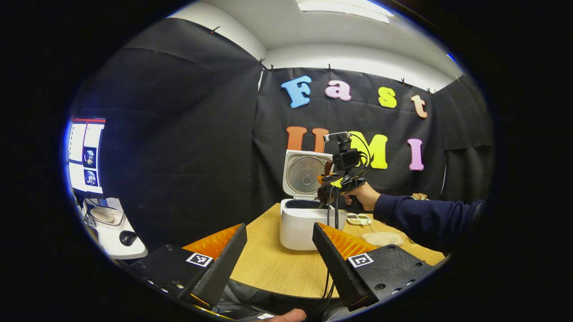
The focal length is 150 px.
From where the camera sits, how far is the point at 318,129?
1007 millimetres

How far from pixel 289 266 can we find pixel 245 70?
1316mm

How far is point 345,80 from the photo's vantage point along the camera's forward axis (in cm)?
95.3

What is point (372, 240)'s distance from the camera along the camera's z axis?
1.396 feet

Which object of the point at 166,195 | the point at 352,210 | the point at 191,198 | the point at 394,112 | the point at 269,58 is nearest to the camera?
the point at 352,210

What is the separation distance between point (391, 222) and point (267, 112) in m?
1.094

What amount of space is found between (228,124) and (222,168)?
322 mm

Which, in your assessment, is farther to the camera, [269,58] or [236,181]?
[269,58]

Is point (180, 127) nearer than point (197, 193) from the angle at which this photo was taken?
Yes

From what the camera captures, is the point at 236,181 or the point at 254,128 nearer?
the point at 236,181

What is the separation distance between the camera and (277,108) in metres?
1.060

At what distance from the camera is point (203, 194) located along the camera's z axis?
702 millimetres

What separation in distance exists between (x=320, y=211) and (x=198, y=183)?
0.647 m

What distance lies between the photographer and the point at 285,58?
108.4 centimetres

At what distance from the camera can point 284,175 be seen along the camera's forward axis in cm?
61.6

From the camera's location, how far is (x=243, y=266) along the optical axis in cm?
28.5

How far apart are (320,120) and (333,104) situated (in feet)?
0.657

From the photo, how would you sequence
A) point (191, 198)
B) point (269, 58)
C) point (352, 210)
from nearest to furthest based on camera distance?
1. point (352, 210)
2. point (191, 198)
3. point (269, 58)

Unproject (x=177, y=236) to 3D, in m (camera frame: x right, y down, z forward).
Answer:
(-0.607, 0.453, 0.523)

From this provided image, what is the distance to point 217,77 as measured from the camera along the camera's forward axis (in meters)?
0.653

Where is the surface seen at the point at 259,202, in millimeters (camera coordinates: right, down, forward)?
(-206, 336, 1064)

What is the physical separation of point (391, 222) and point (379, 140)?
0.808 meters

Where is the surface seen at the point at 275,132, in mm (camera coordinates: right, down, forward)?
(-78, -278, 1043)
